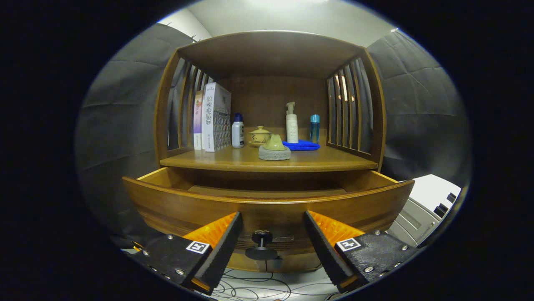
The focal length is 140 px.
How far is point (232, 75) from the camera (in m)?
0.500
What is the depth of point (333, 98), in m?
0.499
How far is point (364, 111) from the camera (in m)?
0.327
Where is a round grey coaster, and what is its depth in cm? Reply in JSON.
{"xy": [274, 155], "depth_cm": 30.9}
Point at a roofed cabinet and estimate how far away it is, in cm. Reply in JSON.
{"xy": [271, 54], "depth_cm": 32.5}
